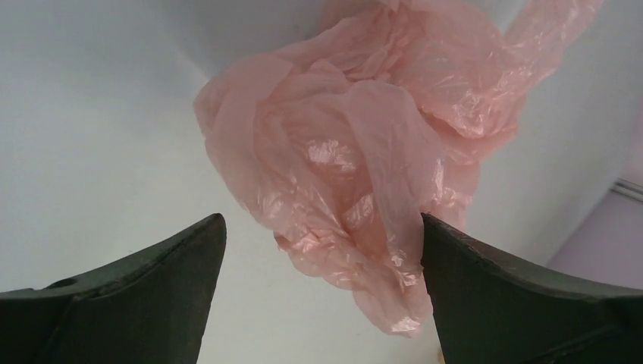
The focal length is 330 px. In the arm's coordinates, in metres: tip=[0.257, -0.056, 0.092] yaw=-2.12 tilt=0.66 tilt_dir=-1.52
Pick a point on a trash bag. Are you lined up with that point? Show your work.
Trash bag: pixel (353, 120)
Going straight down, the gripper lands at: (319, 221)
Error right in the image ≈ 0.013 m
Error up in the image ≈ 0.048 m
Image right, in the arm's axes = (cos(yaw), sin(yaw)) = (cos(-2.12), sin(-2.12)) = (-0.522, -0.853)
Image up, in the arm's axes = (-sin(yaw), cos(yaw)) = (0.853, -0.522)
Move = error right × image right + error up × image up = 0.013 × (-0.522, -0.853) + 0.048 × (0.853, -0.522) = (0.034, -0.036) m
New position = tip + move = (0.257, -0.056) + (0.034, -0.036) = (0.291, -0.092) m
Length of the move = √(0.034² + (-0.036)²) = 0.050 m
Lined up (within 0.02 m)? 0.050 ≥ 0.02, so no
